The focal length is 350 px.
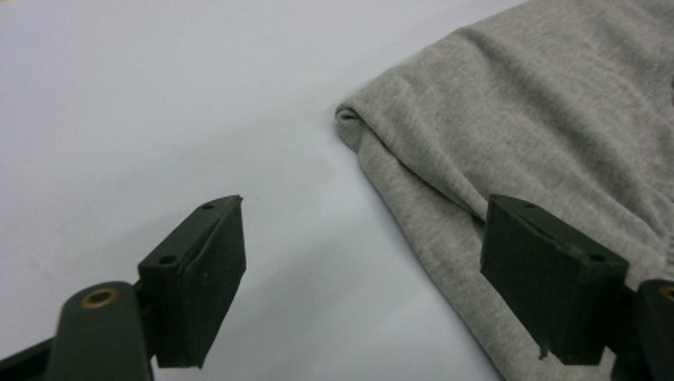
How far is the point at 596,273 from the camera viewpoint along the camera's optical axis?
63mm

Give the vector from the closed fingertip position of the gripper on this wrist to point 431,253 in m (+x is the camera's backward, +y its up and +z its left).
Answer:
(-0.036, -0.020, -0.031)

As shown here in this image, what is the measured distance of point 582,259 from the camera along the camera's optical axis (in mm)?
64

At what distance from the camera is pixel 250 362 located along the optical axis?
0.413 feet

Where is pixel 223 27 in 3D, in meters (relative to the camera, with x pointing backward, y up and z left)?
(-0.210, 0.100, 0.070)

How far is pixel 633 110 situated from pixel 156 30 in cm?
27.3

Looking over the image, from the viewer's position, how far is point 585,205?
161 mm

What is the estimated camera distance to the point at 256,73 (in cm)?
19.5

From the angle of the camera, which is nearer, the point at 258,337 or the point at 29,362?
the point at 29,362

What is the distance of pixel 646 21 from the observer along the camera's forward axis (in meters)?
0.217

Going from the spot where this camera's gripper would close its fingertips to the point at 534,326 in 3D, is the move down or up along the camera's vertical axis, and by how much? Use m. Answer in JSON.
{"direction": "down", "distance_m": 0.023}

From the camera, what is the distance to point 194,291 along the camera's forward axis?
6.8 cm

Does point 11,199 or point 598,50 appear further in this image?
point 598,50

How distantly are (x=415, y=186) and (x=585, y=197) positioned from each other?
82mm

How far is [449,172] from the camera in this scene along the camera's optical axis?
15.1 cm

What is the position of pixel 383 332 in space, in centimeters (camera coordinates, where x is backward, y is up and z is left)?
(-13.6, -5.6, -1.8)

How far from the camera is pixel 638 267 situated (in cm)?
15.0

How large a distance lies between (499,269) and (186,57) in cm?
19.1

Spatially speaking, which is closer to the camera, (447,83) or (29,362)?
(29,362)

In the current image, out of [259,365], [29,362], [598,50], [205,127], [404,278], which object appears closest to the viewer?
[29,362]

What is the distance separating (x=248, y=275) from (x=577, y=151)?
0.556ft

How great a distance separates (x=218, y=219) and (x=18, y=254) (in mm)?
111

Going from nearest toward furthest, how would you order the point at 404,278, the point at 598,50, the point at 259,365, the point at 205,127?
1. the point at 259,365
2. the point at 404,278
3. the point at 205,127
4. the point at 598,50

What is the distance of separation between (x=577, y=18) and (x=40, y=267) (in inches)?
12.32

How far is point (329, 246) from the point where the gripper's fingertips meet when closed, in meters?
0.043

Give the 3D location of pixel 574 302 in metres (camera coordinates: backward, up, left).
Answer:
(-0.065, -0.021, -0.045)

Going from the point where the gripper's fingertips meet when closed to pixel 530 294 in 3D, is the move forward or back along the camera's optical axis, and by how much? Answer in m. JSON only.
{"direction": "back", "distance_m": 0.036}
